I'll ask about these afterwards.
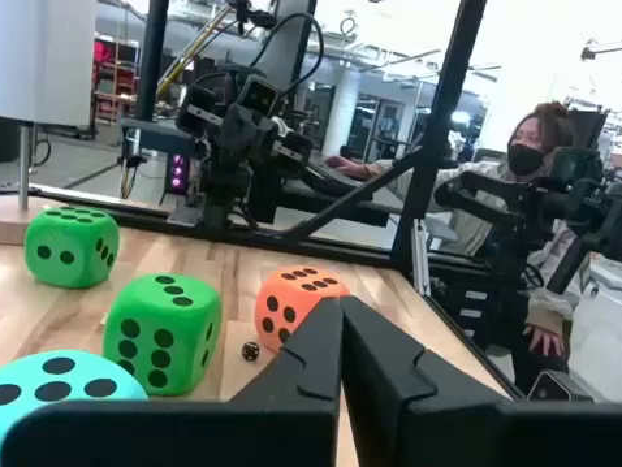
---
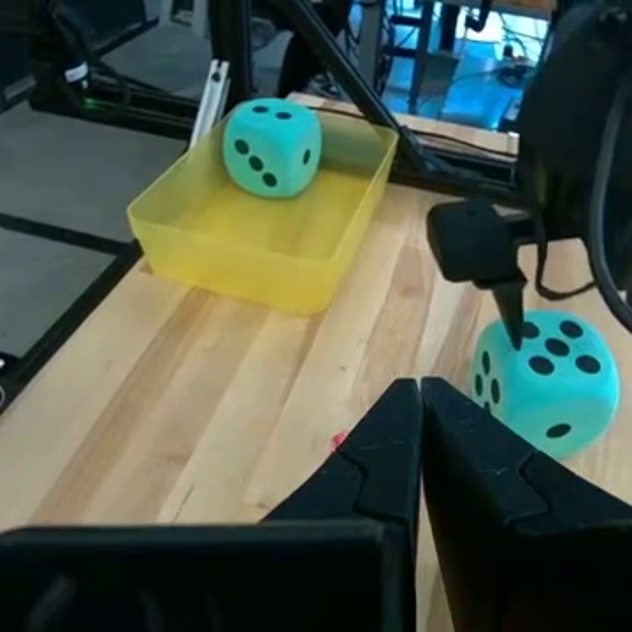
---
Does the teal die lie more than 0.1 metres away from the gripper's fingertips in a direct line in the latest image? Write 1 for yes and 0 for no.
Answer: 1
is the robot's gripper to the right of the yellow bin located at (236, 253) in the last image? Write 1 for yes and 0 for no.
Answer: 1
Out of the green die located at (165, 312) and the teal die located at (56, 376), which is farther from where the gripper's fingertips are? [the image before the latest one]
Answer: green die
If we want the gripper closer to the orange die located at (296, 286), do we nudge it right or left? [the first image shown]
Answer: left
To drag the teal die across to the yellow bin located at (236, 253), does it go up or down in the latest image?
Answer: up
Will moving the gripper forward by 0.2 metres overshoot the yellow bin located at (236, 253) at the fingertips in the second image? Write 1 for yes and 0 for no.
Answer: 0
